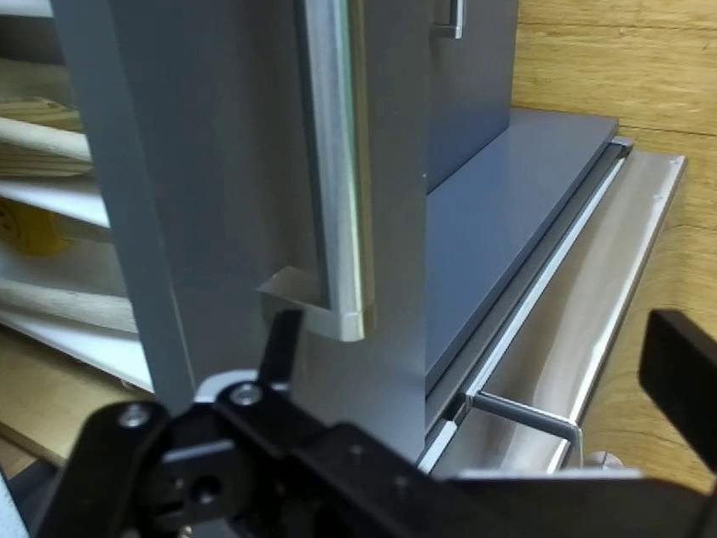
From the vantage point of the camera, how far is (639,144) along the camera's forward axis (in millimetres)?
908

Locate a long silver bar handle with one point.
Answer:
[338, 175]

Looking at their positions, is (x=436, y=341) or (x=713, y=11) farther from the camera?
(x=713, y=11)

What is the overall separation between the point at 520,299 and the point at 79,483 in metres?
0.51

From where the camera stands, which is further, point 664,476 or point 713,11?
point 664,476

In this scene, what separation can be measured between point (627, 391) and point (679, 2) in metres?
0.51

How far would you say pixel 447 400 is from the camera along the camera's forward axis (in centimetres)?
45.1

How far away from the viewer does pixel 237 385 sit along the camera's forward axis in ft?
0.38

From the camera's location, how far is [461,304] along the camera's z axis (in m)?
0.51

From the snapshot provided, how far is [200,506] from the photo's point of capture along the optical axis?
0.376 feet

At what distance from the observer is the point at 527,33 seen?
0.92 meters

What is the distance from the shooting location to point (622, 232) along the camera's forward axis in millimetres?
674

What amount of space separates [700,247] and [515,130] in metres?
0.33

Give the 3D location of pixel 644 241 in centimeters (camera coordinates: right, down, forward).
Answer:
(29.8, -2.9, 65.7)

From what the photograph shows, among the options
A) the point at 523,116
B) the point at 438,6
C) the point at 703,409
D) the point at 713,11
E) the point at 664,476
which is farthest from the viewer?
the point at 664,476

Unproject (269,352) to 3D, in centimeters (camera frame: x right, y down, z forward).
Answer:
(-1.9, 1.8, 13.3)

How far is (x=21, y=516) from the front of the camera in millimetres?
336

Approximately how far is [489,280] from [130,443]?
471 mm
